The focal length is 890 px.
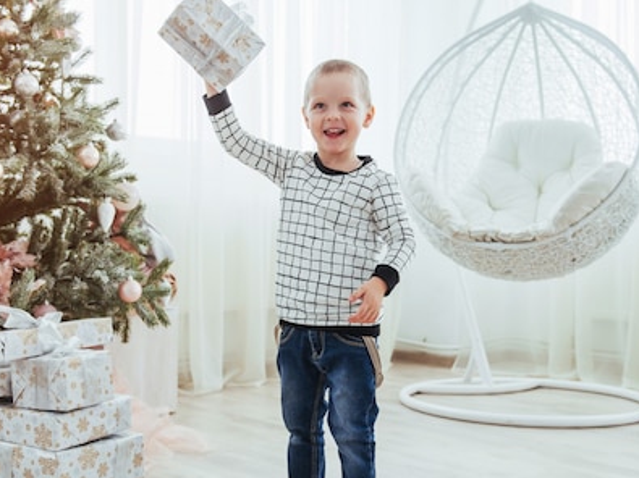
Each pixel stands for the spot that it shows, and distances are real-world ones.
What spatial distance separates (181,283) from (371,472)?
1608mm

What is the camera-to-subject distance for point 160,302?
2.34 m

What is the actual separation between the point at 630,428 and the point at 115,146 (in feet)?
6.00

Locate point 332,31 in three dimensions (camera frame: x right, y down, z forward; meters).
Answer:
(0.05, -0.83, 3.61)

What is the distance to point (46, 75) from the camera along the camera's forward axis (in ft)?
6.99

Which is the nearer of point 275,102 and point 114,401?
point 114,401

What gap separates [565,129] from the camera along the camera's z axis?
3.13 metres

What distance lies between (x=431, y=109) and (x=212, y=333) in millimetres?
1123

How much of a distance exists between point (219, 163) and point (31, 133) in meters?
1.21

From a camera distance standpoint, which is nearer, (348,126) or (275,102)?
(348,126)

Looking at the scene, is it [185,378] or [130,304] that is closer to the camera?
[130,304]

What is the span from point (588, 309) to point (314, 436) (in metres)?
1.99

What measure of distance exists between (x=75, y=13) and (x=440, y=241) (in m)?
1.31

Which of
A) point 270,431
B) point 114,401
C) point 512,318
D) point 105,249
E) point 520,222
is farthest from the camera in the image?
point 512,318

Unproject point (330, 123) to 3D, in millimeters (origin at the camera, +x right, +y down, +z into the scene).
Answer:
(21, -211, 1639)

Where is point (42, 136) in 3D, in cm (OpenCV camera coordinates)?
(-64, -24, 206)

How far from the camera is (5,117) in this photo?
6.81ft

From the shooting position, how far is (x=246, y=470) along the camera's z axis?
2.08m

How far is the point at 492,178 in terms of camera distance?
3.20 meters

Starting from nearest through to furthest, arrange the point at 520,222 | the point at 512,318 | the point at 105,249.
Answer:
the point at 105,249 → the point at 520,222 → the point at 512,318

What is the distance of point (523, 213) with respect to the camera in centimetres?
309

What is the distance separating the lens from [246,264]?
3.29m

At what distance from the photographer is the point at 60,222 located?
6.92 feet
